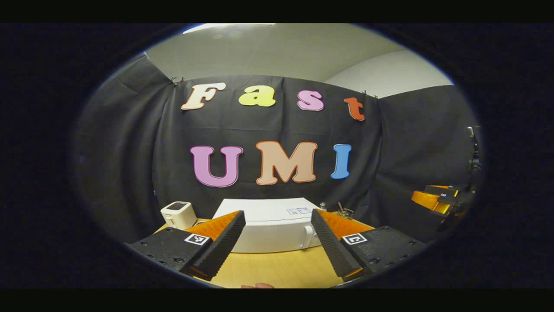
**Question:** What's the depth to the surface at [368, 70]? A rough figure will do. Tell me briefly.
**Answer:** It's about 1205mm away.

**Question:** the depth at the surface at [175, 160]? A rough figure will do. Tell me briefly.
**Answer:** Looks like 651mm.

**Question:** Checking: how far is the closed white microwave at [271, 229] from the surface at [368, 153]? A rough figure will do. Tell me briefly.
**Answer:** It's about 854mm.

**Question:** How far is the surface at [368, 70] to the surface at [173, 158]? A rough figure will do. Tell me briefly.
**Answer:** Approximately 2416mm.

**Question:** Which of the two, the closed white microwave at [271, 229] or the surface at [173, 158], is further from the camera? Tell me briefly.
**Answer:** The surface at [173, 158] is further.

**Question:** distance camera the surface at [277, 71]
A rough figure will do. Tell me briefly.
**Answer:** Depth: 1855mm.

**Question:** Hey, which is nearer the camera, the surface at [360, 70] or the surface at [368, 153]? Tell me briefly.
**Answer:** Looks like the surface at [368, 153].

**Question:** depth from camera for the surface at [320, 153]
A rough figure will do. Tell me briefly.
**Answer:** Approximately 810mm.

